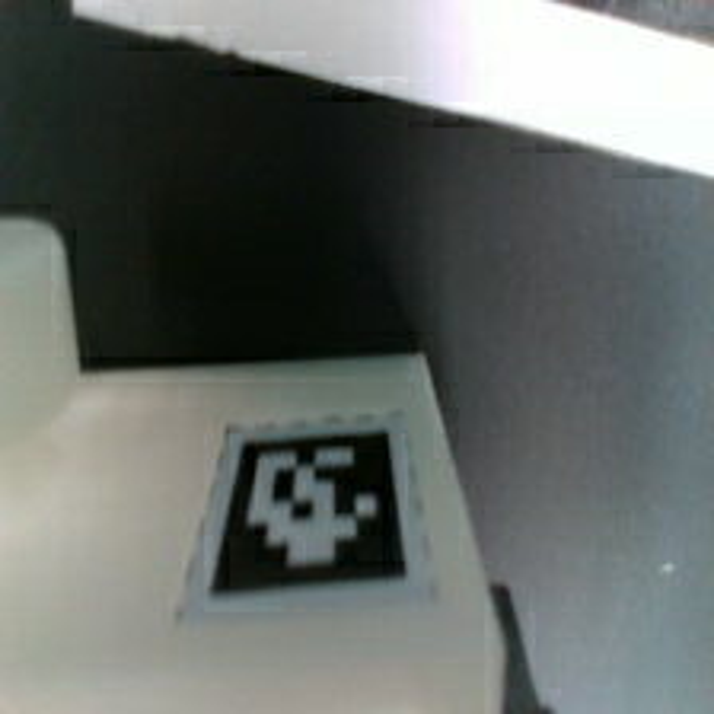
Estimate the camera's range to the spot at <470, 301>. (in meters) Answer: Approximately 0.089 meters.
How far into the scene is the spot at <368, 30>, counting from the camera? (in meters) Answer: Approximately 0.080 meters.
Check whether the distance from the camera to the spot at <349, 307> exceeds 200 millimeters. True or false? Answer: False
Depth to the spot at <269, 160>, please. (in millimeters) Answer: 85 millimeters, roughly.
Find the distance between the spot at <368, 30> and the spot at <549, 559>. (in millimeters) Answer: Roughly 66 millimeters.
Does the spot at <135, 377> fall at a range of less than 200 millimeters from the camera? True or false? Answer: True
